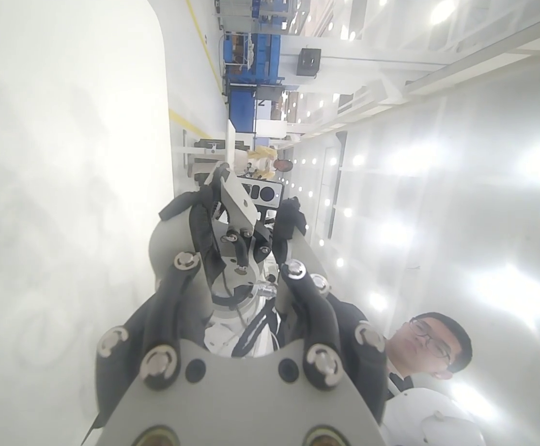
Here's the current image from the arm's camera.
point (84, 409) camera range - 24.4cm
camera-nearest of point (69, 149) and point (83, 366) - point (69, 149)
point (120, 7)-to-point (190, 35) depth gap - 239.1cm
